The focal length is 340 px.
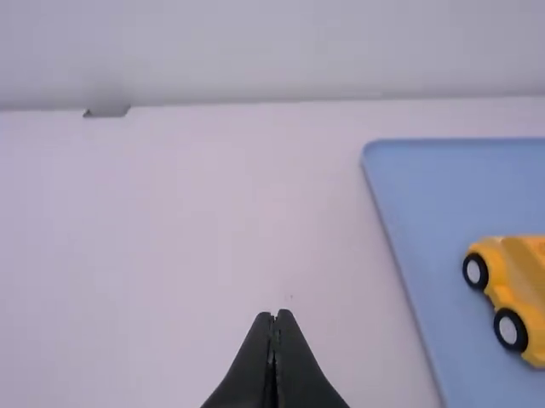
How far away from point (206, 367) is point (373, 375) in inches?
4.42

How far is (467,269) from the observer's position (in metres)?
0.269

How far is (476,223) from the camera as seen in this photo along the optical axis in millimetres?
316

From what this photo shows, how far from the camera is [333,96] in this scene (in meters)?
0.540

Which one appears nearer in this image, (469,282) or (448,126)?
(469,282)

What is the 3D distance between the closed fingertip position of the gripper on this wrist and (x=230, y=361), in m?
0.156

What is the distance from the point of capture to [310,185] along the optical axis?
1.207 feet

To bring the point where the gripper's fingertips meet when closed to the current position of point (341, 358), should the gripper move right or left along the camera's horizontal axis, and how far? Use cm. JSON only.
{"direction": "right", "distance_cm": 4.6}

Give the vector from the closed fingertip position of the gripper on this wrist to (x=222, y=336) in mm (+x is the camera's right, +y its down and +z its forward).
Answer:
(-38, 59, 148)

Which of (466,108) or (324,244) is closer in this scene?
(324,244)

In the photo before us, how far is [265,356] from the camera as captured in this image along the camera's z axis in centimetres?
6.8

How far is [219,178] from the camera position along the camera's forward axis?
0.382 m

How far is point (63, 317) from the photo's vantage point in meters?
0.256

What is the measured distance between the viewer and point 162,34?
0.474 metres

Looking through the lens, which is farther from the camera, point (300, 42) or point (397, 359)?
point (300, 42)

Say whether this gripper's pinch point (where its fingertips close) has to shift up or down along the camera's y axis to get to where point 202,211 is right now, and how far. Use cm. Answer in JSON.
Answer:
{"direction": "up", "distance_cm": 3.2}

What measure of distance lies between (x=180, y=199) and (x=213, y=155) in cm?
8.5

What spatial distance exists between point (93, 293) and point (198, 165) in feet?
0.614

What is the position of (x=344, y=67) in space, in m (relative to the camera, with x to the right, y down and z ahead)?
(0.109, -0.215, 0.509)

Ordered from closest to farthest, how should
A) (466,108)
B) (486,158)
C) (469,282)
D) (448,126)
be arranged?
(469,282) → (486,158) → (448,126) → (466,108)

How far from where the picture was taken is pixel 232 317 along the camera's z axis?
25.4 cm

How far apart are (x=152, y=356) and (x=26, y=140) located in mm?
390

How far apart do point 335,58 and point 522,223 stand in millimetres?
336

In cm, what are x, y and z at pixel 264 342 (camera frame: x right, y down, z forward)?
(-0.2, 3.0, 7.3)

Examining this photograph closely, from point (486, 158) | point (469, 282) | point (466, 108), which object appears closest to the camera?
point (469, 282)

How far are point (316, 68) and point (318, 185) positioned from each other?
238mm

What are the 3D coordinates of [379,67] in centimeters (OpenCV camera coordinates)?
(16.2, -21.6, 51.0)
